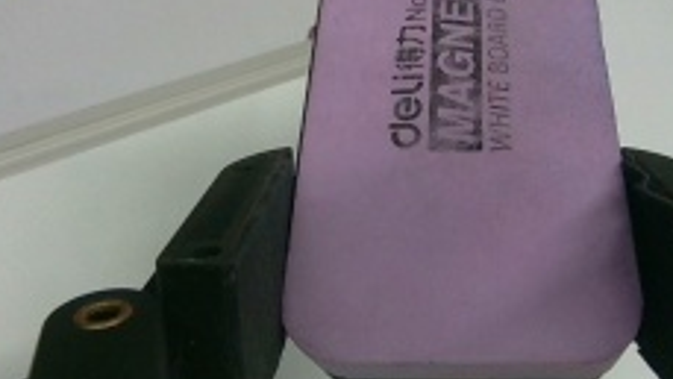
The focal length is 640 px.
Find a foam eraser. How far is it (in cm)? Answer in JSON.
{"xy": [465, 289], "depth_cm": 8.9}
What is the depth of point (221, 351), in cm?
7.4
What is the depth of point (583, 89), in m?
0.102
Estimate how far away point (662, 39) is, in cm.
33.9
